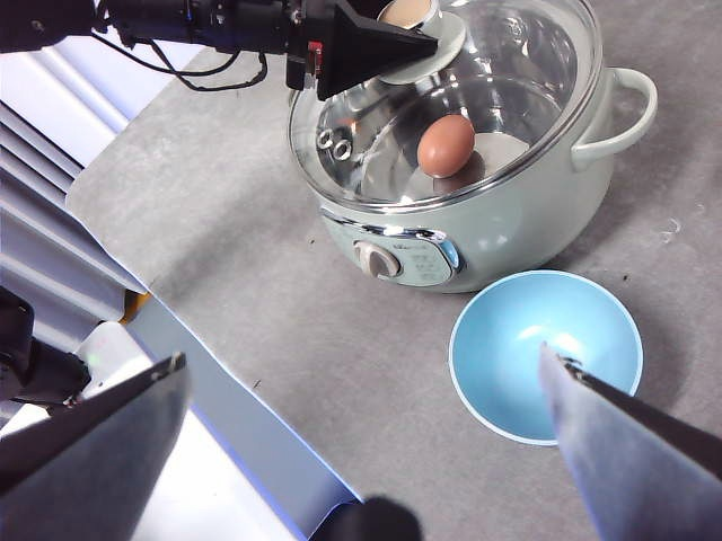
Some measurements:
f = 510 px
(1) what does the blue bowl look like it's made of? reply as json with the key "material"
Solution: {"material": "plastic"}
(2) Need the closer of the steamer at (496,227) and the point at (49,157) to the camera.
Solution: steamer at (496,227)
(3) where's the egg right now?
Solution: the egg is in the pale green electric pot.
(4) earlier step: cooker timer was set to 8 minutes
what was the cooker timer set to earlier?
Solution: 8 minutes
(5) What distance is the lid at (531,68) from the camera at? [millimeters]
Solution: 427
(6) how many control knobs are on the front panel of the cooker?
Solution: just one
